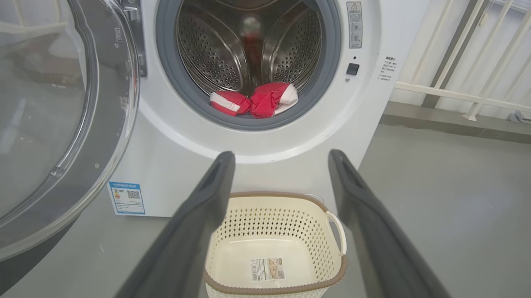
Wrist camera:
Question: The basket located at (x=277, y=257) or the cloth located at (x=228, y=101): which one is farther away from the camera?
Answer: The basket.

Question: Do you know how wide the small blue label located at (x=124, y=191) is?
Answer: 7.2 centimeters.

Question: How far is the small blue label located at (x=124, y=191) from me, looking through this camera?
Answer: 56.2 centimeters.

